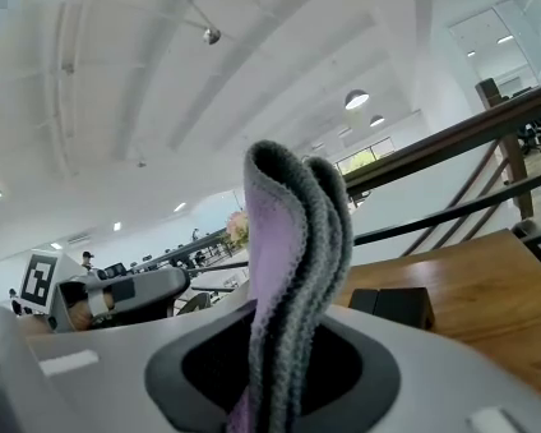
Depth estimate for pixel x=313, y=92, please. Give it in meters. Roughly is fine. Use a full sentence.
Measured from the camera, pixel x=313, y=92 is 4.40 m away.
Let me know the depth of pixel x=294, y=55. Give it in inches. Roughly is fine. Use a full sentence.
From the viewpoint of this photo, pixel x=294, y=55 is 127 in away.
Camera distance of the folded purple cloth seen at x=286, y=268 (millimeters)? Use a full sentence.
The distance between the lens and the folded purple cloth seen at x=286, y=268 is 80 mm.
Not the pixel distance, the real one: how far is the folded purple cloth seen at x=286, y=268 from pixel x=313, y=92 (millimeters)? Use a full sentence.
In the real scene, the folded purple cloth seen at x=286, y=268 and pixel x=313, y=92 are separated by 5509 mm, point to point.
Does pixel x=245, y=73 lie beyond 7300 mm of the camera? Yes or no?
no
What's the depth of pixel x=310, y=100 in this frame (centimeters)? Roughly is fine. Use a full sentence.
From the viewpoint of this photo, pixel x=310, y=100 is 467 cm away.
